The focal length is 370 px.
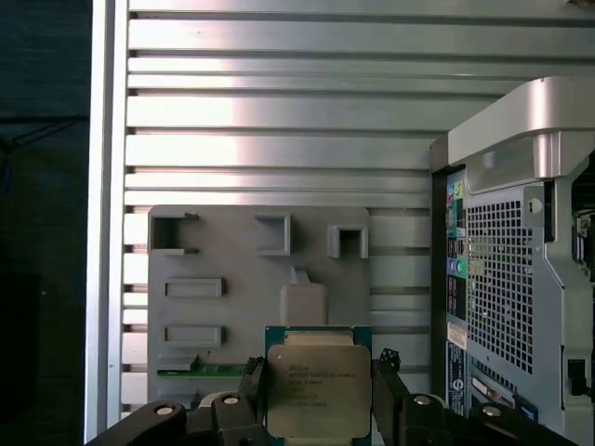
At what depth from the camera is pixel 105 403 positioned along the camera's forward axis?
1.204ft

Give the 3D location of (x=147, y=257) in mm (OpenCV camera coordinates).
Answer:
(-149, 30, 367)

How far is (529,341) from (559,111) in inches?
5.47

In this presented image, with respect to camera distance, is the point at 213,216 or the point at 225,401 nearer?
the point at 225,401

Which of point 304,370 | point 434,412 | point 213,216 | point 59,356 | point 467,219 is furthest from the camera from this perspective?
point 59,356

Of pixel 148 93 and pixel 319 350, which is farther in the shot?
pixel 148 93

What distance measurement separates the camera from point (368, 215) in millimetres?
366

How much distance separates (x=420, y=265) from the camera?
1.218ft

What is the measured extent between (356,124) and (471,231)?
0.502 ft

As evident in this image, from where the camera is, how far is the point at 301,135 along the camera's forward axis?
1.222 ft

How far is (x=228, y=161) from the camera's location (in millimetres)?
371

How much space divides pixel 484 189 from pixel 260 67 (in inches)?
9.54

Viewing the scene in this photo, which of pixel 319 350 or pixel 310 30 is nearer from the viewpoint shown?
pixel 319 350

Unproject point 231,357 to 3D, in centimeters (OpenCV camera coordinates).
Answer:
(-6.4, 12.7, 36.1)

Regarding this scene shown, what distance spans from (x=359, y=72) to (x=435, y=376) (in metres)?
0.311

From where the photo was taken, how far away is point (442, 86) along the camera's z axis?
374 mm

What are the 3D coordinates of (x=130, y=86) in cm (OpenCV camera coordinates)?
(-16.9, -14.4, 37.2)

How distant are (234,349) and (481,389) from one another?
0.747ft

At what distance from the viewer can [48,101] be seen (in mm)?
1215

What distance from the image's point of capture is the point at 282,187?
37.1 centimetres

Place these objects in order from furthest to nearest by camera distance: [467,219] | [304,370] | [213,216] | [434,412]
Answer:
[213,216] → [467,219] → [304,370] → [434,412]

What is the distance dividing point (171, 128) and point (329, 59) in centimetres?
17.5

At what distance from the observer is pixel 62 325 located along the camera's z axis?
3.886 ft
